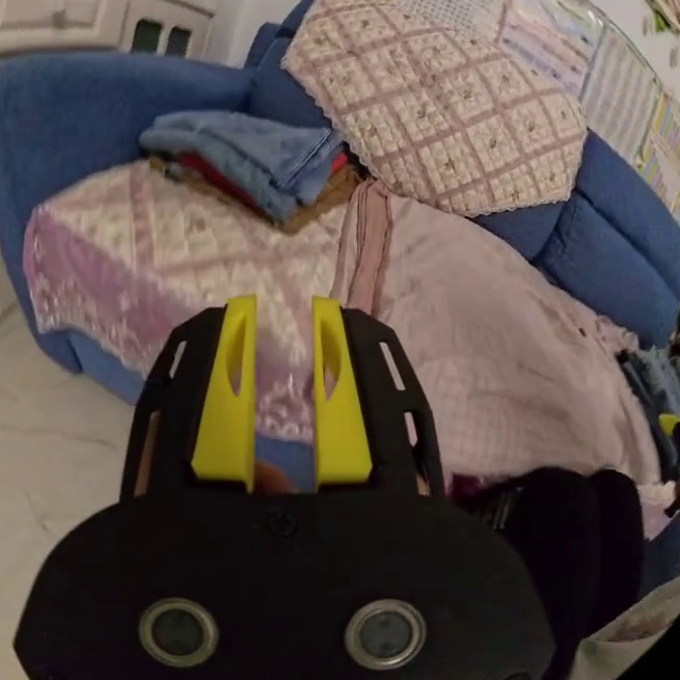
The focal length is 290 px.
From the camera's viewpoint, is the surface at [240, 156] closer in than the surface at [268, 58]?

yes

Work out which of the surface at [318, 110] and the surface at [488, 196] is closer to the camera.

the surface at [318, 110]

Which is the far one, the surface at [400, 138] or the surface at [315, 208]?

the surface at [400, 138]

The surface at [488, 196] from the surface at [240, 156], distance? A rough figure will do.

approximately 1.03 meters

How far does the camera sit from the surface at [374, 76]? A rough figure will do.

approximately 0.80 meters

